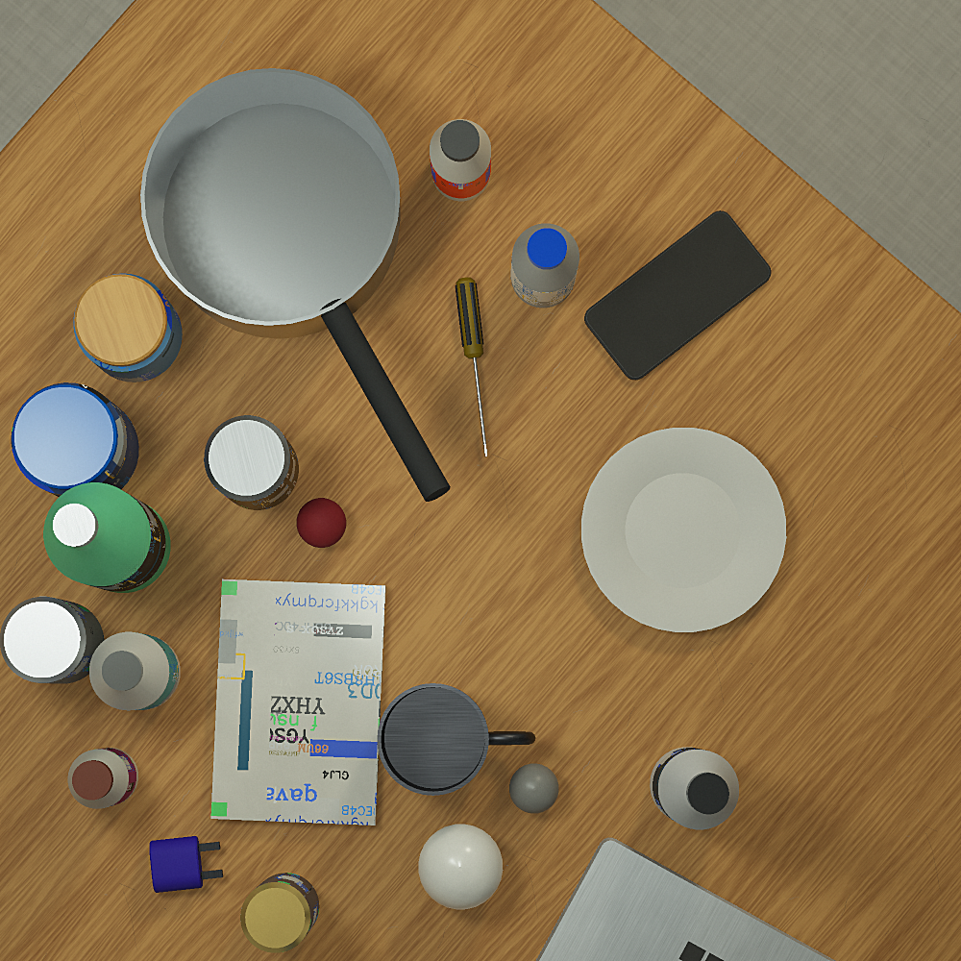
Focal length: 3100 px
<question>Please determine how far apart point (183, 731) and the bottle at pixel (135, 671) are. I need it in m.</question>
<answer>Around 0.16 meters, point to point.</answer>
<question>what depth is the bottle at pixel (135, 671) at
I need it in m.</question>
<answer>Its depth is about 2.33 meters.</answer>
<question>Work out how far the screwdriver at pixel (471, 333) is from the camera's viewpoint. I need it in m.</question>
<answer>Roughly 2.48 meters.</answer>
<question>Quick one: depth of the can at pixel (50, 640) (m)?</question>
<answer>The can at pixel (50, 640) sits about 2.36 meters away.</answer>
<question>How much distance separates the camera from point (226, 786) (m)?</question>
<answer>Depth: 2.46 meters.</answer>
